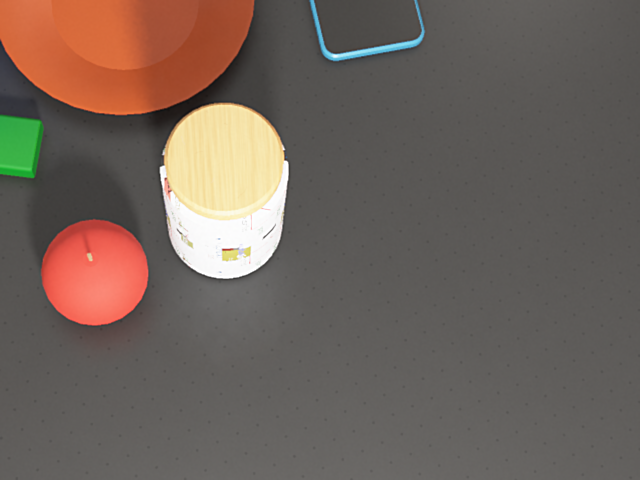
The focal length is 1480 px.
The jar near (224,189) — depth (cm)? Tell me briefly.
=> The jar near (224,189) lies at roughly 87.5 centimetres from the camera.
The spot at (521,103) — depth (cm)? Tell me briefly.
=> The spot at (521,103) lies at roughly 105.2 centimetres from the camera.
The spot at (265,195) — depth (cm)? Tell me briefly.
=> The spot at (265,195) lies at roughly 87.6 centimetres from the camera.
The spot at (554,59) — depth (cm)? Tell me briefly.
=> The spot at (554,59) lies at roughly 106.3 centimetres from the camera.
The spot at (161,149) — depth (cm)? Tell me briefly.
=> The spot at (161,149) lies at roughly 102.7 centimetres from the camera.
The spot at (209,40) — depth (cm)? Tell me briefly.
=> The spot at (209,40) lies at roughly 104.0 centimetres from the camera.
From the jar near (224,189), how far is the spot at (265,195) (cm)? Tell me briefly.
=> The 3D distance between the jar near (224,189) and the spot at (265,195) comes to 2.4 centimetres.
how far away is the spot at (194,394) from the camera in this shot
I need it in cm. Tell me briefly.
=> The spot at (194,394) sits 98.0 centimetres from the camera.
